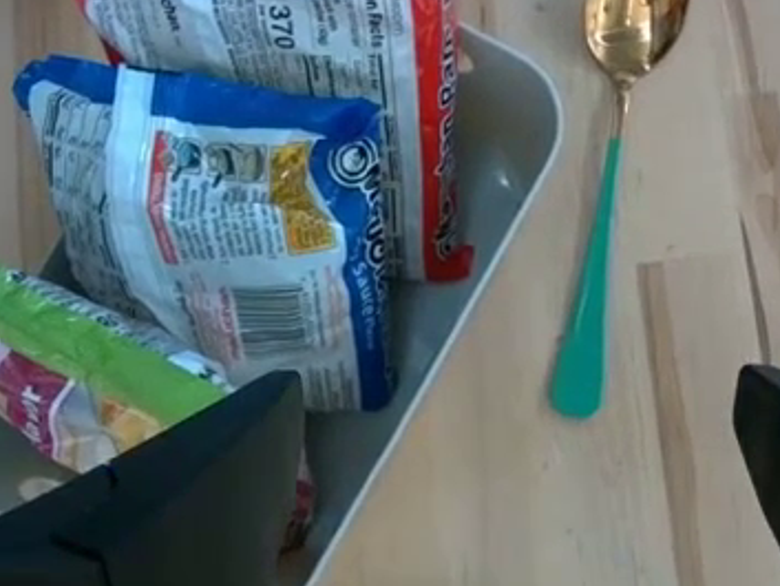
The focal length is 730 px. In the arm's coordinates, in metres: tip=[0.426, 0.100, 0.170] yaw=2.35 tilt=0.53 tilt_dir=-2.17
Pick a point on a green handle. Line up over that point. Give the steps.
Green handle: at (577, 377)
Spot straight below the gripper: (547, 406)
Error right in the image ≈ 0.012 m
Error up in the image ≈ 0.011 m
Image right, in the arm's axes = (cos(yaw), sin(yaw)) = (cos(2.35), sin(2.35)) = (-0.703, 0.711)
Image up, in the arm's axes = (-sin(yaw), cos(yaw)) = (-0.711, -0.703)
Move = error right × image right + error up × image up = 0.012 × (-0.703, 0.711) + 0.011 × (-0.711, -0.703) = (-0.016, 0.001) m
Target = tip + move = (0.426, 0.100) + (-0.016, 0.001) = (0.410, 0.101) m
Length of the move = √((-0.016)² + 0.001²) = 0.016 m
Lined up already (within 0.02 m)? 0.016 < 0.02, so yes
